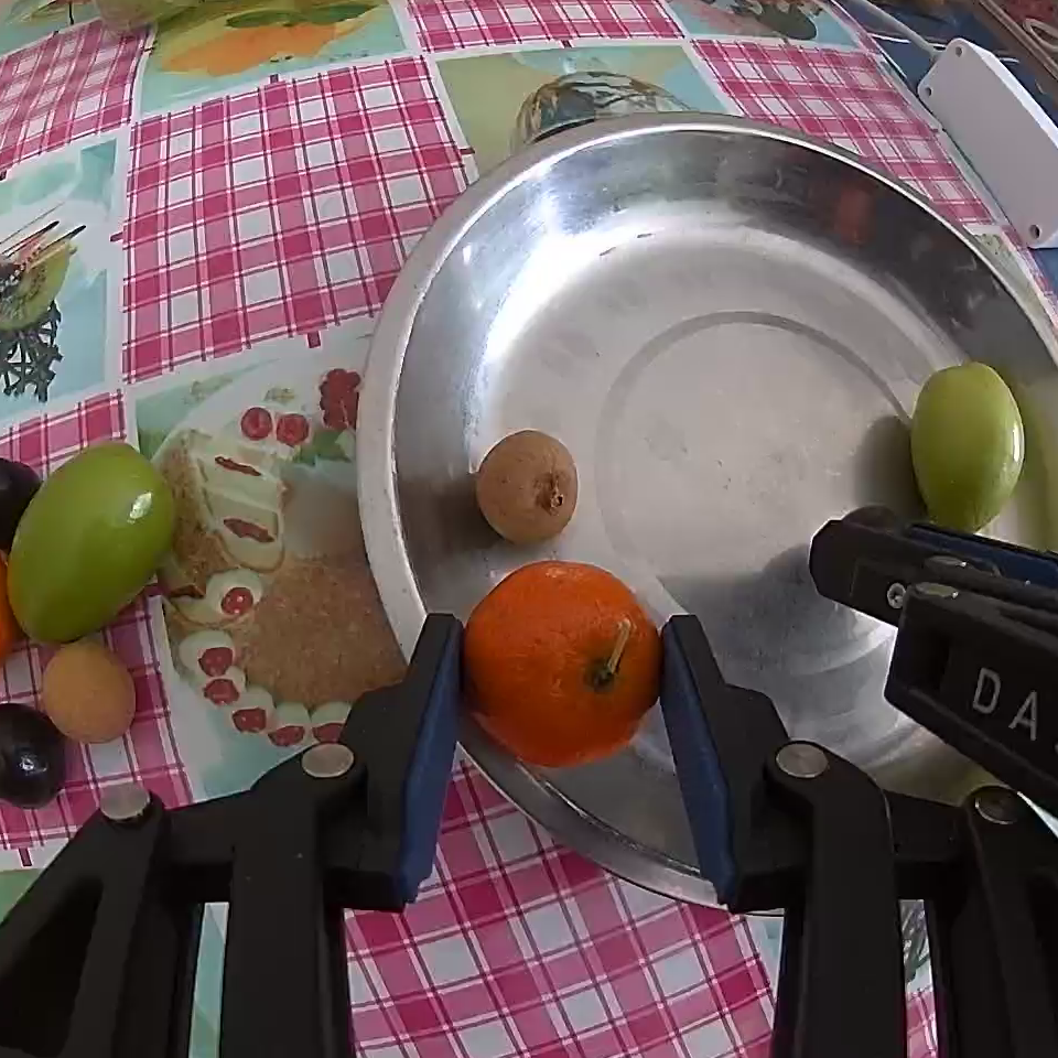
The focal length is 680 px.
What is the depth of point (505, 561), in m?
0.17
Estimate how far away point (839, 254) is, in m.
0.22
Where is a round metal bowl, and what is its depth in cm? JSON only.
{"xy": [559, 234], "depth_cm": 19.6}
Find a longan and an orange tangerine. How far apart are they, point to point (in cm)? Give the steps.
Longan: at (87, 688), depth ~ 12.4 cm
Orange tangerine: at (561, 661), depth ~ 10.7 cm
Gap in the image plane ~ 11.2 cm
Depth gap = 12.4 - 10.7 = 1.7 cm
Distance = sqrt(gap in the image plane**2 + depth gap**2) = sqrt(11.2**2 + 1.7**2) = 11.3 cm
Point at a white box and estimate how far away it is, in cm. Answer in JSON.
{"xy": [1015, 157], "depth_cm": 25.5}
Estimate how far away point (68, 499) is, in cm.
12.8
